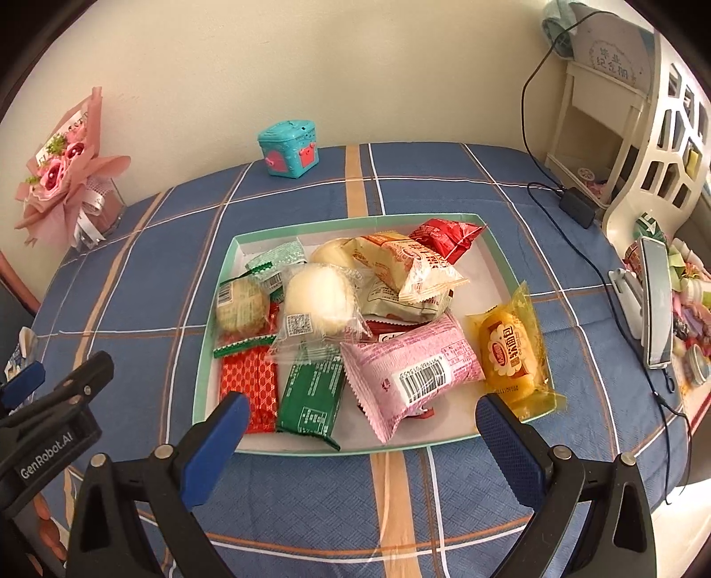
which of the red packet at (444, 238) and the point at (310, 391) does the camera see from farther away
The red packet
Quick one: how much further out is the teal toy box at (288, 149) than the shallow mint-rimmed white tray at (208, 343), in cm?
13.7cm
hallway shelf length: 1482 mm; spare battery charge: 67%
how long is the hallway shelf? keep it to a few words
1482 mm
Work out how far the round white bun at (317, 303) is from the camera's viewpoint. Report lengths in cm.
19.3cm
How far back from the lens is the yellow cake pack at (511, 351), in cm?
17.7cm
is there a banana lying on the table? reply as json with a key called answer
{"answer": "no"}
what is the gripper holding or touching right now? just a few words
nothing, it's empty
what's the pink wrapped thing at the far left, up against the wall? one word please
bouquet
